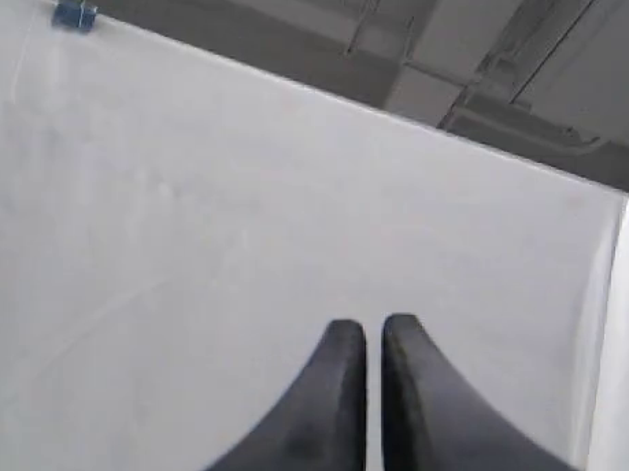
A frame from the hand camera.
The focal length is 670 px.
Operator: What is the distance between the camera and the spot at (278, 415), in centimeters?
Robot: 8
Operator: how much farther is the spot at (185, 201) compared to the spot at (404, 385)
Answer in centimeters.
Robot: 75
Operator: Would you say the spot at (478, 460) sits under 4.2 cm away from the camera?
Robot: no
Operator: How much more depth does the spot at (36, 126) have than the spot at (322, 390), in centimeters?
Robot: 74
Operator: depth from camera for the spot at (400, 341)
Answer in centimeters.
Robot: 10
